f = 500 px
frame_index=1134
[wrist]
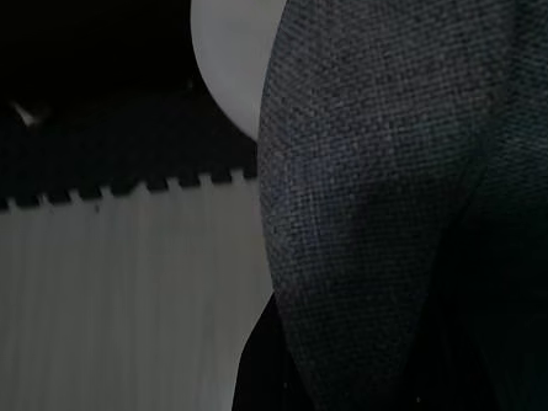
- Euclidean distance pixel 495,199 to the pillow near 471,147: 2.1 centimeters
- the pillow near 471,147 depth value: 6.1 centimeters
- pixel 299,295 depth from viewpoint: 6.4 centimeters
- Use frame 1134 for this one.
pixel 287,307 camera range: 6.5 centimeters
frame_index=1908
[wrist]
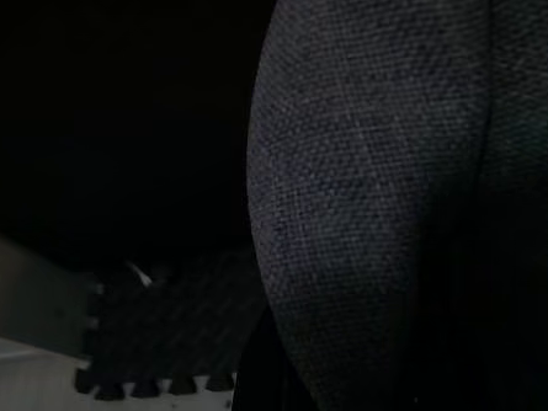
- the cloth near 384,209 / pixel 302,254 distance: 1.1 centimeters
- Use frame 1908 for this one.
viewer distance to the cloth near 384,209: 5.9 centimeters
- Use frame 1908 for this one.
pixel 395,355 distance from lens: 6.3 centimeters
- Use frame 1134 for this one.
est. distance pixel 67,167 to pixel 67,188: 3.7 centimeters
